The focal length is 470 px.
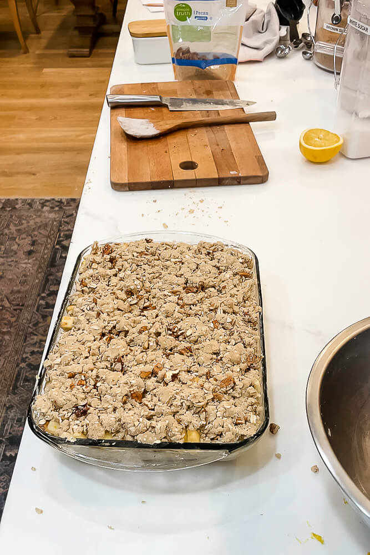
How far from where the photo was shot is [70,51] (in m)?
3.46

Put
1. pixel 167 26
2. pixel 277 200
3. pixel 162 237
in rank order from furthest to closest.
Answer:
pixel 167 26
pixel 277 200
pixel 162 237

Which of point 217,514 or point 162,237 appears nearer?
point 217,514

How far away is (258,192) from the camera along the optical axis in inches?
38.4

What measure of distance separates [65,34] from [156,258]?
12.4ft

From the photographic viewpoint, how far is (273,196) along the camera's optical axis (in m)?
0.97

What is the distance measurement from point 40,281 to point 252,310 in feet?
4.26

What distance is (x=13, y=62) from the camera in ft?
11.1

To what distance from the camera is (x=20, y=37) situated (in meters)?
3.47

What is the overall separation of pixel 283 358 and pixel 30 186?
1.87 metres

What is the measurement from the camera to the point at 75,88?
10.0ft

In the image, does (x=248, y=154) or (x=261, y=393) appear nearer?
(x=261, y=393)

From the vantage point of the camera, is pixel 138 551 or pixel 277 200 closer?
pixel 138 551

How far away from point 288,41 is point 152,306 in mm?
1197

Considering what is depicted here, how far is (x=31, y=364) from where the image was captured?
149cm

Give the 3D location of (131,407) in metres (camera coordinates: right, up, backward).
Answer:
(-0.06, -0.14, -0.51)

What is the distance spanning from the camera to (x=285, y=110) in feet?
4.04

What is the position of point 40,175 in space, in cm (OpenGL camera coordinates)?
(-71, 50, -231)

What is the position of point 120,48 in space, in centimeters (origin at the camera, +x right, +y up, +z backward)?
(-22, 77, -159)

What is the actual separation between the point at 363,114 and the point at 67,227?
1347 millimetres

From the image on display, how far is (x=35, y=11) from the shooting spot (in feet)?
12.7

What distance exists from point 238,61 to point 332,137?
1.73 feet

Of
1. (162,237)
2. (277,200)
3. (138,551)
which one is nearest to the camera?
(138,551)
